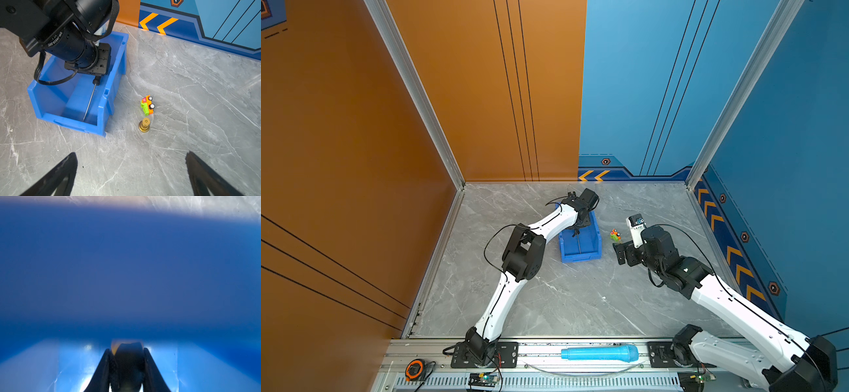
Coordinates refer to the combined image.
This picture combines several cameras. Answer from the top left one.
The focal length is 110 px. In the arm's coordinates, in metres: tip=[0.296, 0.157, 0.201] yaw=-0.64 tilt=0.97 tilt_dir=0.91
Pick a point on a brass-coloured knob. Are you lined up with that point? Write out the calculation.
Brass-coloured knob: at (144, 125)
Spot straight below the gripper: (129, 159)
Gap right in the picture ≈ 0.035 m
Gap up in the picture ≈ 0.063 m
Picture right, in the arm's axes = (cos(yaw), sin(yaw)) = (cos(-0.64), sin(-0.64)) = (0.802, -0.597)
Picture up, in the arm's axes = (-sin(yaw), cos(yaw)) = (0.597, 0.802)
Move = gap right × picture right + gap up × picture up = 0.035 × (0.802, -0.597) + 0.063 × (0.597, 0.802) = (0.066, 0.030) m
Goal = tip + move = (0.296, 0.157) + (0.066, 0.030) = (0.362, 0.187) m
Distance to move = √(0.066² + 0.030²) = 0.072 m
Lined up (within 0.02 m)? 0.072 ≥ 0.02, so no
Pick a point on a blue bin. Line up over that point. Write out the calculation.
Blue bin: at (80, 125)
Spot straight below the gripper: (129, 159)
Gap right in the picture ≈ -0.106 m
Gap up in the picture ≈ 0.060 m
Picture right, in the arm's axes = (cos(yaw), sin(yaw)) = (cos(-0.64), sin(-0.64)) = (0.802, -0.597)
Picture up, in the arm's axes = (-sin(yaw), cos(yaw)) = (0.597, 0.802)
Move = gap right × picture right + gap up × picture up = -0.106 × (0.802, -0.597) + 0.060 × (0.597, 0.802) = (-0.049, 0.111) m
Goal = tip + move = (0.296, 0.157) + (-0.049, 0.111) = (0.247, 0.268) m
Distance to move = √((-0.049)² + 0.111²) = 0.121 m
Lined up before moving (within 0.02 m)? 0.121 ≥ 0.02, so no
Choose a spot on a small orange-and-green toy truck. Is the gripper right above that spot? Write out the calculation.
Small orange-and-green toy truck: at (147, 105)
Spot straight below the gripper: (129, 159)
Gap right in the picture ≈ 0.048 m
Gap up in the picture ≈ 0.119 m
Picture right, in the arm's axes = (cos(yaw), sin(yaw)) = (cos(-0.64), sin(-0.64)) = (0.802, -0.597)
Picture up, in the arm's axes = (-sin(yaw), cos(yaw)) = (0.597, 0.802)
Move = gap right × picture right + gap up × picture up = 0.048 × (0.802, -0.597) + 0.119 × (0.597, 0.802) = (0.110, 0.067) m
Goal = tip + move = (0.296, 0.157) + (0.110, 0.067) = (0.406, 0.224) m
Distance to move = √(0.110² + 0.067²) = 0.129 m
Lined up (within 0.02 m)? 0.129 ≥ 0.02, so no
